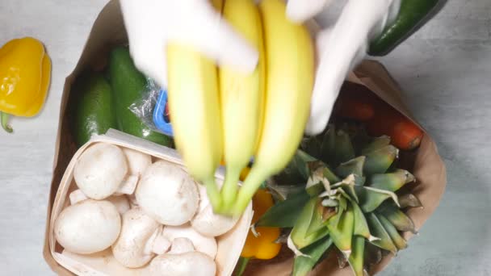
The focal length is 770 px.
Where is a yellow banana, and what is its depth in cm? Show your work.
Position in the image: (196, 114)
Opposite edges: (212, 2), (214, 209)
Size in pixels = √((214 - 212)² + (209 - 2)²) = 207 px
Actual size ≈ 15.1 cm
Depth = focal length × actual size / size in pixels = 770 × 15.1 / 207 = 56.2 cm
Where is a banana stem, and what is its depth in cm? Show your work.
Position in the image: (249, 188)
Opposite edges: (234, 215), (262, 166)
Size in pixels = √((262 - 234)² + (215 - 166)²) = 56 px
Actual size ≈ 4.2 cm
Depth = focal length × actual size / size in pixels = 770 × 4.2 / 56 = 57.8 cm
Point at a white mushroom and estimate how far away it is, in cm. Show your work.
Position in the image: (88, 227)
Opposite edges: (55, 235), (119, 218)
Size in pixels = √((119 - 55)² + (235 - 218)²) = 66 px
Actual size ≈ 6.8 cm
Depth = focal length × actual size / size in pixels = 770 × 6.8 / 66 = 79.3 cm
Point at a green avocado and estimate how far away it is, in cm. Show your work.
Position in the image: (129, 95)
Opposite edges: (114, 48), (145, 139)
Size in pixels = √((145 - 114)² + (139 - 48)²) = 96 px
Actual size ≈ 11.2 cm
Depth = focal length × actual size / size in pixels = 770 × 11.2 / 96 = 89.8 cm
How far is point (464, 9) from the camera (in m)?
0.961
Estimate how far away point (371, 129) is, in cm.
89.1
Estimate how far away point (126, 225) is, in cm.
81.9
